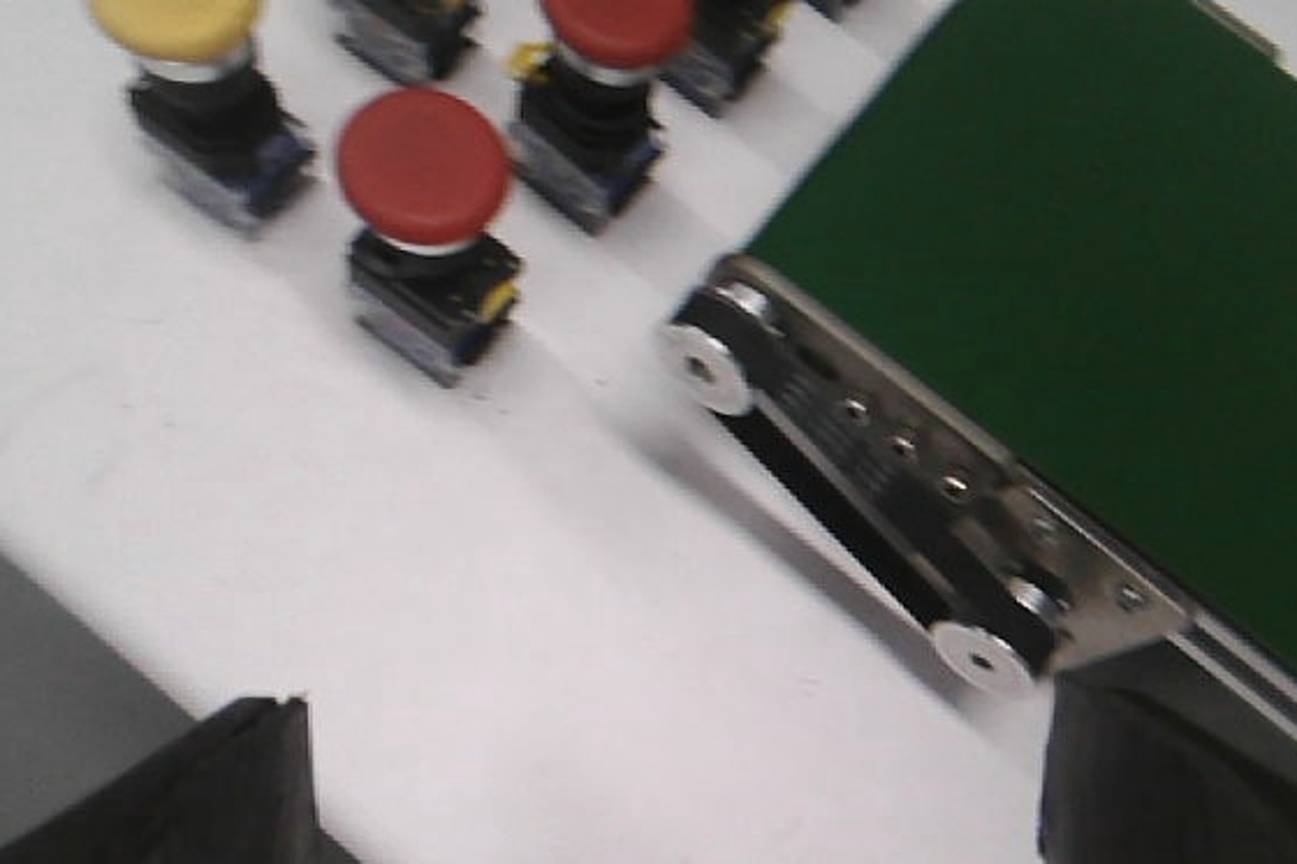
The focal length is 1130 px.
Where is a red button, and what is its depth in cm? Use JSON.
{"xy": [424, 163], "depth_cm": 25.0}
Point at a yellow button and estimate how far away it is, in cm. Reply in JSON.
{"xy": [186, 35], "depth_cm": 25.0}
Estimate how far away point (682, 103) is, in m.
0.359
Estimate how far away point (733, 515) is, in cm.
31.7
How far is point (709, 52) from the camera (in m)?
0.337
